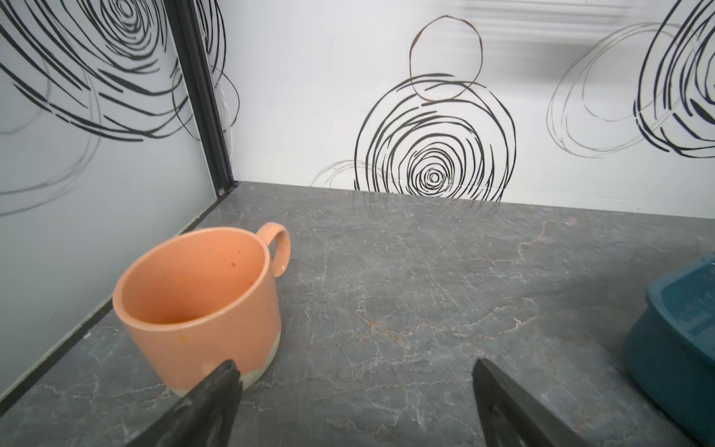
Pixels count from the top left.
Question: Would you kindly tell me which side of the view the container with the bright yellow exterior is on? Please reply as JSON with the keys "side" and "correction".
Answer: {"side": "right", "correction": "The container at the right edge is blue, not bright yellow."}

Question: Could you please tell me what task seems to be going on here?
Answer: Possibly picking up or moving a mug

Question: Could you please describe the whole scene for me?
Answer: An orange mug stands on a dark grey, marble-patterned surface, with part of a blue container visible at the right edge. Behind them are pale walls decorated with swirling black and grey circles. Two dark gripper fingers reach in from the bottom of the view.

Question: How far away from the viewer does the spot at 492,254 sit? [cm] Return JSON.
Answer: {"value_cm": 34.6}

